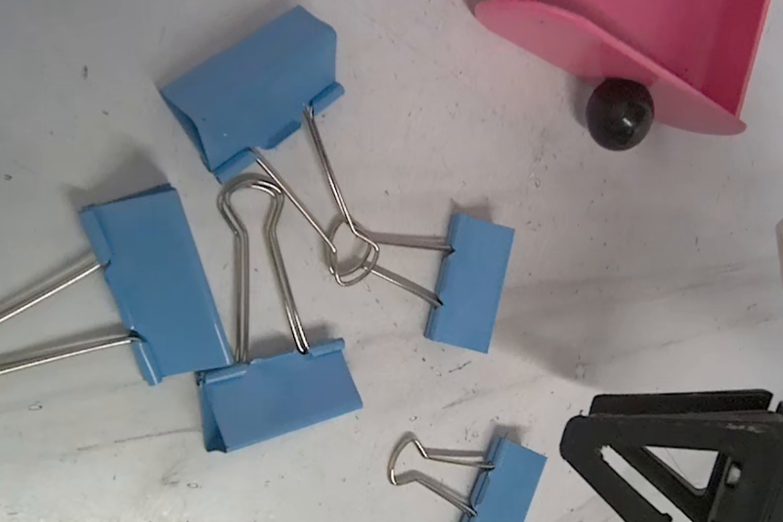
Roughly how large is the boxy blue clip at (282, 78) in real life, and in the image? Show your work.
Actual size ~ 5.2 cm
Edges: (191, 136), (336, 44)
Size in the image = sqrt((336 - 191)**2 + (136 - 44)**2) = 172 px
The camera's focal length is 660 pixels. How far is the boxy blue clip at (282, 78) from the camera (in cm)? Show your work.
Distance = focal length * actual size / size in the image = 660 * 5.2 / 172 = 20.0 cm
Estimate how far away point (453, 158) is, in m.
0.27
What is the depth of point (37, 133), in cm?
17.2
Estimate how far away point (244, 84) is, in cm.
19.1
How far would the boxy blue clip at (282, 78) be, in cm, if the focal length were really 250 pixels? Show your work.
Distance = focal length * actual size / size in the image = 250 * 5.2 / 172 = 7.6 cm
